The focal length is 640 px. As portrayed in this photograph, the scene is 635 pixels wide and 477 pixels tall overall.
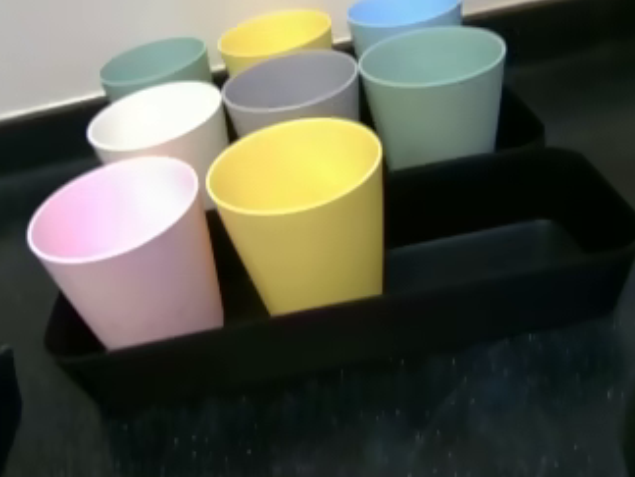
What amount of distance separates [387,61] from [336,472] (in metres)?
0.242

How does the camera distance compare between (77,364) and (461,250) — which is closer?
(77,364)

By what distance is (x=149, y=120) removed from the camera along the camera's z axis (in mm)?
357

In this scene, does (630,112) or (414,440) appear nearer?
(414,440)

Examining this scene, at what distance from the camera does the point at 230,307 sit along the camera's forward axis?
331 mm

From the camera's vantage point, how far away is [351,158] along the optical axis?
0.955ft

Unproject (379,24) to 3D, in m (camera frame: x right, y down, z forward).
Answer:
(0.040, -0.140, 0.409)

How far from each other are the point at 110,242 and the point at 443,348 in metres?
0.161

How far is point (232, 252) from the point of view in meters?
0.333

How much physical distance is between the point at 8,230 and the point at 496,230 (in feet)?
1.108

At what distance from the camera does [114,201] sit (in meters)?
0.296

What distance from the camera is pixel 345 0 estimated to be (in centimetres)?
49.2

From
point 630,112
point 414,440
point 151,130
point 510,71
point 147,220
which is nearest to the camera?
point 414,440

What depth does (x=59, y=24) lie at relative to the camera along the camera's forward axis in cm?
47.9

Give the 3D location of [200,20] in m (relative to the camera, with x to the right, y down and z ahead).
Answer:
(-0.092, -0.172, 0.488)

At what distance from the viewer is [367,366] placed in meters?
0.292

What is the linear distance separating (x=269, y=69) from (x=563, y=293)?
8.09 inches

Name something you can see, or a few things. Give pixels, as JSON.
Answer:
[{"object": "tray", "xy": [536, 260]}]
